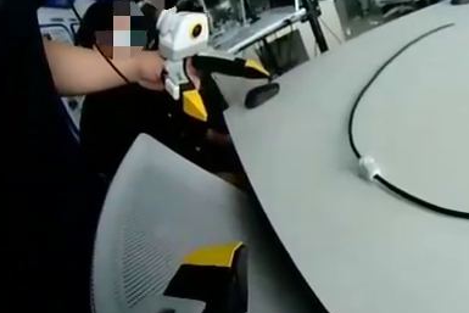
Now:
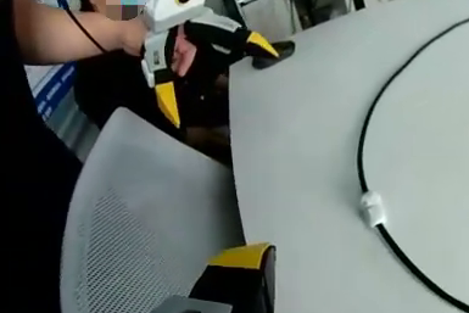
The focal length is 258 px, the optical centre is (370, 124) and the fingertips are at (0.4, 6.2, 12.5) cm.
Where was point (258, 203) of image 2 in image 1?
[275, 193]
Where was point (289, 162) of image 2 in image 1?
[294, 158]
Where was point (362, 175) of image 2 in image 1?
[355, 150]
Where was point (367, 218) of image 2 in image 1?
[366, 175]
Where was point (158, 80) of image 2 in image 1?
[184, 90]
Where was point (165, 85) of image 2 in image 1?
[191, 92]
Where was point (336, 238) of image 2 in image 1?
[345, 194]
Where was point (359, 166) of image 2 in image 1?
[352, 145]
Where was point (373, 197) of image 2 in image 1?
[366, 159]
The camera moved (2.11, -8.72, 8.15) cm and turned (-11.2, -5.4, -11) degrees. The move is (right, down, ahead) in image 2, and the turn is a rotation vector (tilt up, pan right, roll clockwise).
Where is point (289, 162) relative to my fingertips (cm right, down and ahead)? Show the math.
Match in image 1: (294, 158)
Lens distortion: small
Without the rotation = (294, 158) rotated by (11.2, 5.4, 11) degrees = (320, 95)
Disparity in y = 95 − 162 = -67 px
Pixels from centre = 95 − 124 = -29 px
Depth = (focal length × move down − pixels from centre × move ahead) ÷ disparity = (258 × (-8.72) − (-29) × 8.15) ÷ (-67) = (-2249.76 − (-236.35)) ÷ (-67) = -2013.41 ÷ (-67) = 30.1 cm
Right of the camera ≈ -9.8 cm
Down from the camera ≈ 4.6 cm
Offset = (right, down, depth) − fingertips = (-9.8, 4.6, 30.1) − (0.4, 6.2, 12.5) = (-10.2, -1.6, 17.6) cm
Between the fingers? no
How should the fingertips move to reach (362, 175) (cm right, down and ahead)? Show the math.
Match in image 1: (355, 150)
Lens distortion: small
Without the rotation = (355, 150) rotated by (11.2, 5.4, 11) degrees = (379, 99)
Disparity in y = 99 − 175 = -76 px
Pixels from centre = 99 − 124 = -25 px
Depth = (focal length × move down − pixels from centre × move ahead) ÷ disparity = (258 × (-8.72) − (-25) × 8.15) ÷ (-76) = (-2249.76 − (-203.75)) ÷ (-76) = -2046.01 ÷ (-76) = 26.9 cm
Right of the camera ≈ -0.8 cm
Down from the camera ≈ 5.5 cm
Offset = (right, down, depth) − fingertips = (-0.8, 5.5, 26.9) − (0.4, 6.2, 12.5) = (-1.2, -0.7, 14.4) cm
Between the fingers? no
